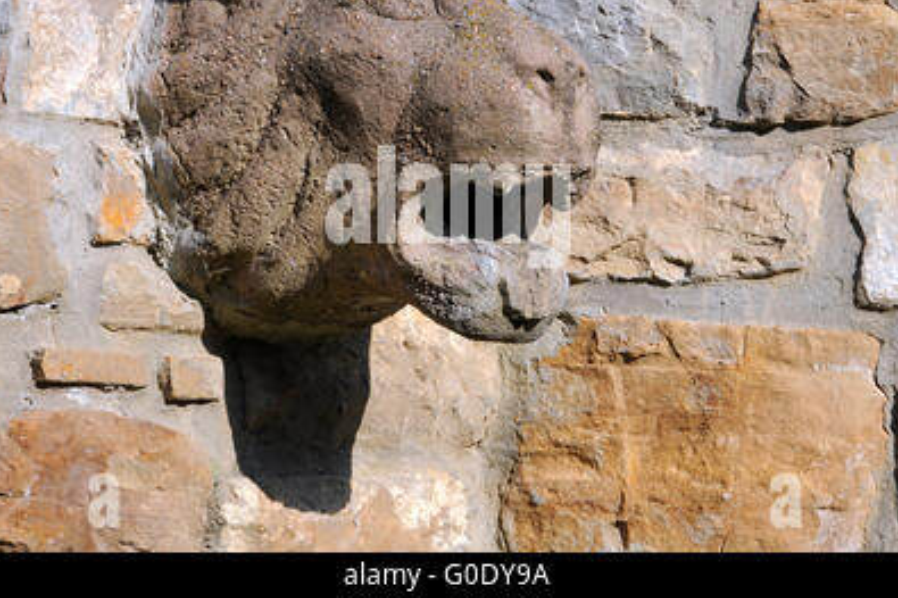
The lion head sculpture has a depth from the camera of 1.44m.
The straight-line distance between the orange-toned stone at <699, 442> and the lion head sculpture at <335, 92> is 0.48m.
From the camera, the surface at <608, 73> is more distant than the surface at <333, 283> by 0.28m.
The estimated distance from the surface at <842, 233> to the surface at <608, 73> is 0.23m.
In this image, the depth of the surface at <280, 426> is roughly 1.62m.
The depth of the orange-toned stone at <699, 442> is 1.75m.
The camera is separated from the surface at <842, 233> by 1.77m.
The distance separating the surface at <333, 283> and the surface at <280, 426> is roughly 0.17m.
